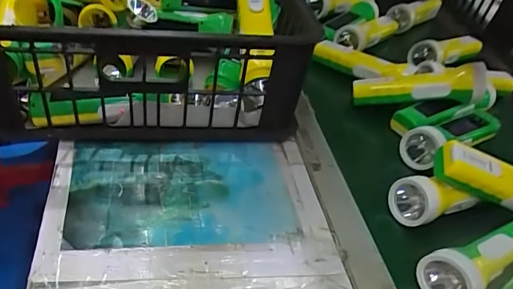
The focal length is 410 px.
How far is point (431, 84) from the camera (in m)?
0.583
